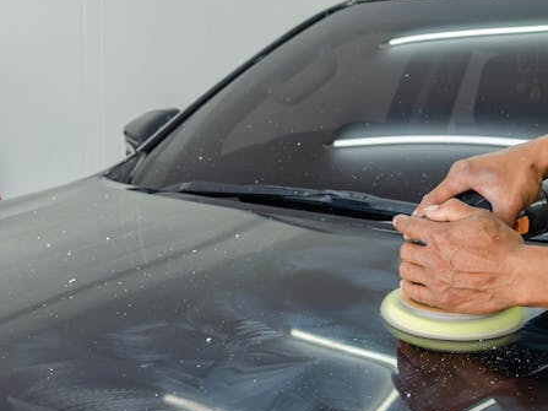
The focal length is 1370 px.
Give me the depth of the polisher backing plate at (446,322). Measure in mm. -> About 1544 millimeters.
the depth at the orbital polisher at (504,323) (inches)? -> 60.9 inches or so.
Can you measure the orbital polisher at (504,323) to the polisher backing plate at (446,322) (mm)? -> approx 65 millimeters
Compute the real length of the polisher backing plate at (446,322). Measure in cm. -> That's around 15.8 centimeters.
